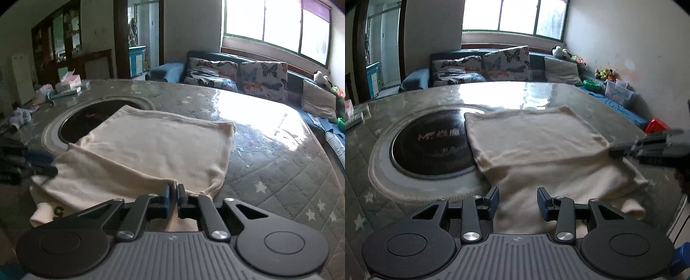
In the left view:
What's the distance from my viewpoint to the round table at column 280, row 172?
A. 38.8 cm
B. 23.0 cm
B.
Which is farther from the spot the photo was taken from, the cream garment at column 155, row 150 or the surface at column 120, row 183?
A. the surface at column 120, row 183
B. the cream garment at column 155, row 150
B.
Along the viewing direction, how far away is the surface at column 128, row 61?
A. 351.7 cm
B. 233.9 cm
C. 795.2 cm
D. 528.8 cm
B.
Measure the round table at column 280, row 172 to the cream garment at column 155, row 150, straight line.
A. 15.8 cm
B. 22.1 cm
B.
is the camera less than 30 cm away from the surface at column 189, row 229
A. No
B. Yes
B.
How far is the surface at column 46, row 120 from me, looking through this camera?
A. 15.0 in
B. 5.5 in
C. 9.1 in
A.
